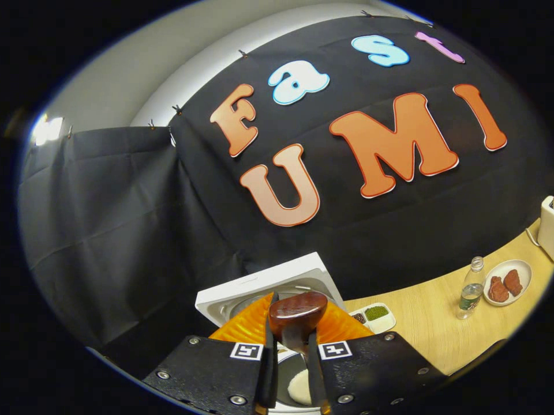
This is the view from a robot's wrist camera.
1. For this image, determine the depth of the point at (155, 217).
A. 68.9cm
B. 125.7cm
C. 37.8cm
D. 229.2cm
A. 68.9cm
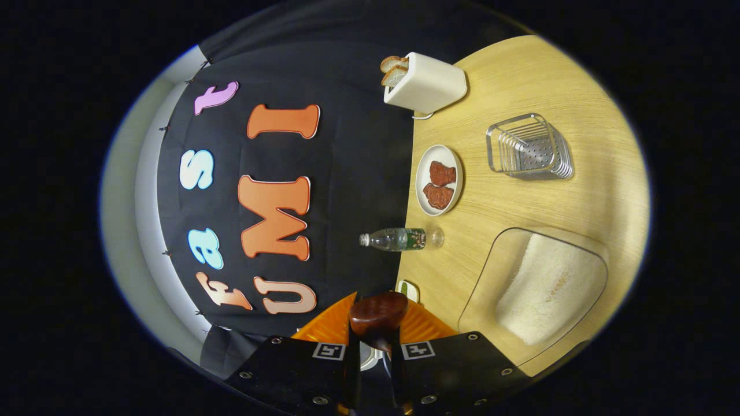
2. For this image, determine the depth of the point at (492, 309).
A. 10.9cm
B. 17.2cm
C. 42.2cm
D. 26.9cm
D. 26.9cm
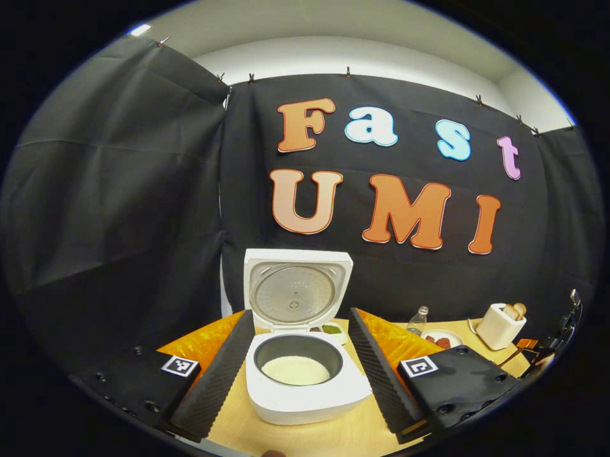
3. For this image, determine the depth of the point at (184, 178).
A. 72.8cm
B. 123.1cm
A. 72.8cm
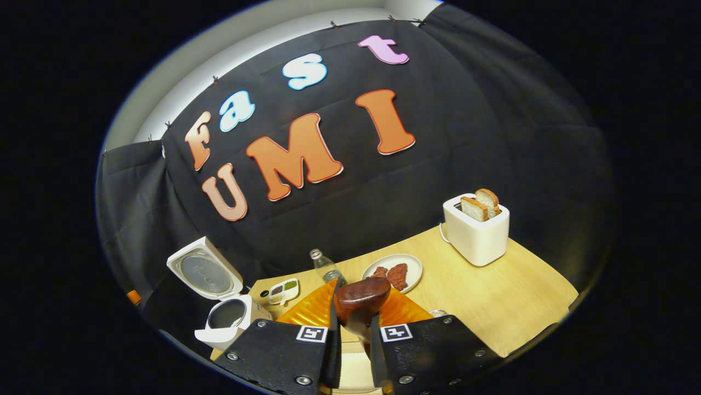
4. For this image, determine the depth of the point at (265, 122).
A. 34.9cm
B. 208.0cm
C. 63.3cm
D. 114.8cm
C. 63.3cm
